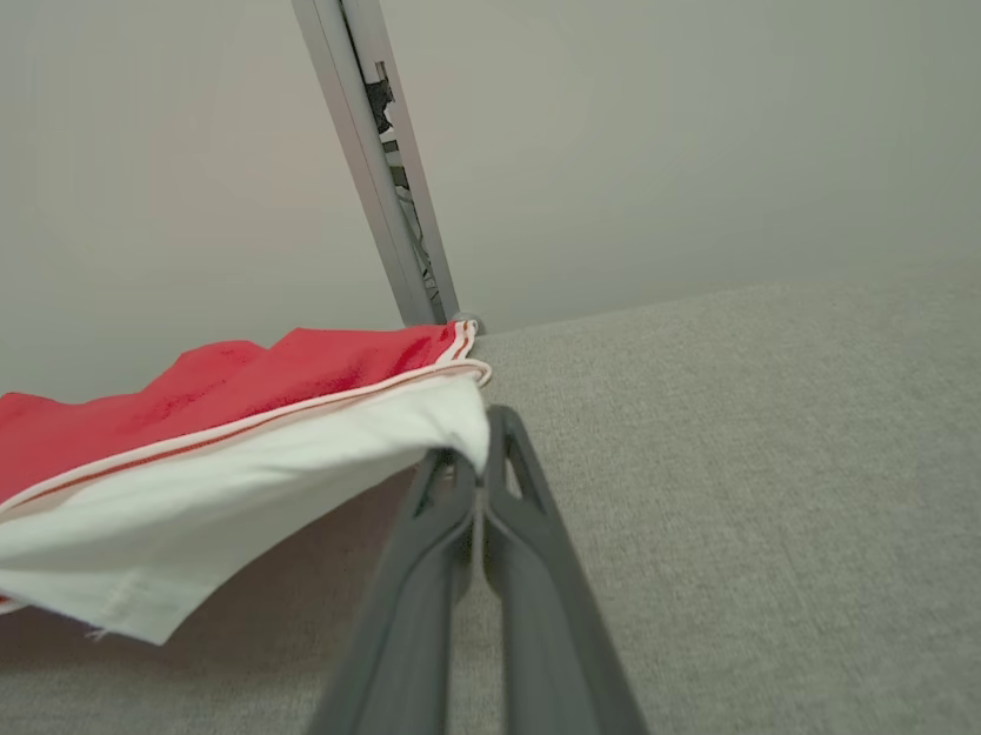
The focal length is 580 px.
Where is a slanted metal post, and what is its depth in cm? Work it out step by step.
Position in the image: (361, 118)
Opposite edges: (333, 120), (404, 97)
Size in pixels = √((404 − 333)² + (120 − 97)²) = 75 px
True size ≈ 7.0 cm
Distance from the camera = focal length × true size / size in pixels = 580 × 7.0 / 75 = 54.1 cm
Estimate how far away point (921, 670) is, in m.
0.145
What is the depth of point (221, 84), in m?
0.525
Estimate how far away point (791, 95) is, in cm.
51.3
